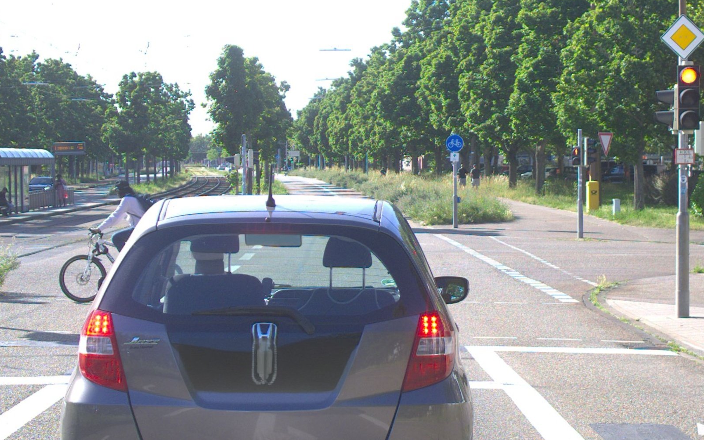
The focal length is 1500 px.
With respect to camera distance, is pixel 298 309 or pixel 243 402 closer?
pixel 243 402

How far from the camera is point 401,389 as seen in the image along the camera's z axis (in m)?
5.72

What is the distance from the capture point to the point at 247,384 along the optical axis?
5737mm

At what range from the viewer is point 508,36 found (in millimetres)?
76510

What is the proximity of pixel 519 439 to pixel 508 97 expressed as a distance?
67.7 meters

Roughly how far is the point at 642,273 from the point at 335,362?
77.0ft

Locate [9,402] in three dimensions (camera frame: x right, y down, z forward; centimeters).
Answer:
(-256, 135, 1124)

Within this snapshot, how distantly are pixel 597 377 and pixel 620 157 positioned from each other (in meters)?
42.5

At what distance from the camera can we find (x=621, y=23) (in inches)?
2127

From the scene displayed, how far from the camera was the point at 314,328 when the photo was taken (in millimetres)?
7166

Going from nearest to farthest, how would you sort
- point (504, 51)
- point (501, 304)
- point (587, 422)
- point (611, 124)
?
point (587, 422), point (501, 304), point (611, 124), point (504, 51)

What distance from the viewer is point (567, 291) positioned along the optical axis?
2415 cm

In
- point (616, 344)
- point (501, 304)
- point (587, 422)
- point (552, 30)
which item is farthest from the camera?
point (552, 30)

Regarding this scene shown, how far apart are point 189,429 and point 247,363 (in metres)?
0.33

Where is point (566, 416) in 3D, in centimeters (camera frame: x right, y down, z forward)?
(152, 139, 1066)

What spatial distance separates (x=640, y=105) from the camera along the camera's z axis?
53.7 meters

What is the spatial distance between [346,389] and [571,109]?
49.7 meters

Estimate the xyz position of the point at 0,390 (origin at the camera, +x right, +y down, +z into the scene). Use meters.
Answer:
(-2.75, 1.32, 11.77)

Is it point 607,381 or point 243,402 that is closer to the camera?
point 243,402

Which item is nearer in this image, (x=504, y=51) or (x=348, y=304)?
(x=348, y=304)

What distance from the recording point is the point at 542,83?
6620cm

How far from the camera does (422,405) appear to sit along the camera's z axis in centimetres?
574

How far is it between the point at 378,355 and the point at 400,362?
9 cm
